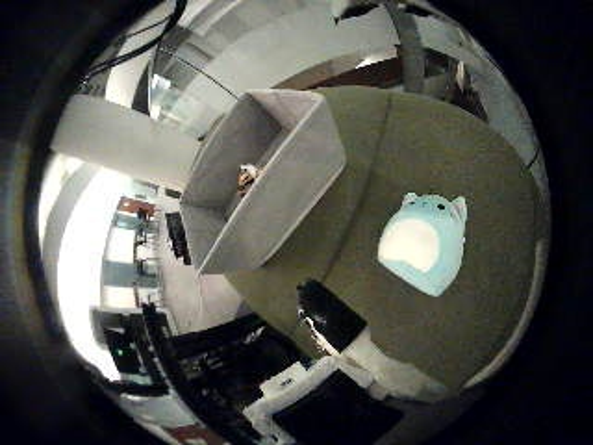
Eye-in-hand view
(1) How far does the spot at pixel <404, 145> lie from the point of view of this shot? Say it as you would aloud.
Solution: Nine inches
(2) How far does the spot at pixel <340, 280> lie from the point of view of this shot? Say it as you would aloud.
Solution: Ten inches
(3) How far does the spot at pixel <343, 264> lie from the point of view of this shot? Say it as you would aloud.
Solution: Ten inches
